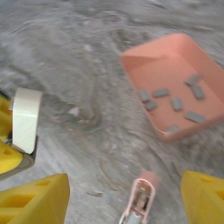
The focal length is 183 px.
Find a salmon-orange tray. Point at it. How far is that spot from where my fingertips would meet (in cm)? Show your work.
Where the fingertips would meet: pixel (124, 181), depth ≈ 9.3 cm
Salmon-orange tray: pixel (178, 54), depth ≈ 35.9 cm
Forward = object depth - fingertip depth = 35.9 - 9.3 = 26.6 cm
Right of the fingertips ≈ 10.9 cm
Down from the fingertips ≈ -15.0 cm
Total distance = √(forward² + right² + down²) = √(26.6² + 10.9² + (-15.0)²) = 32.4 cm
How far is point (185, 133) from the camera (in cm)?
24.6
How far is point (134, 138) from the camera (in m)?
0.28
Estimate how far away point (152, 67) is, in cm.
35.4
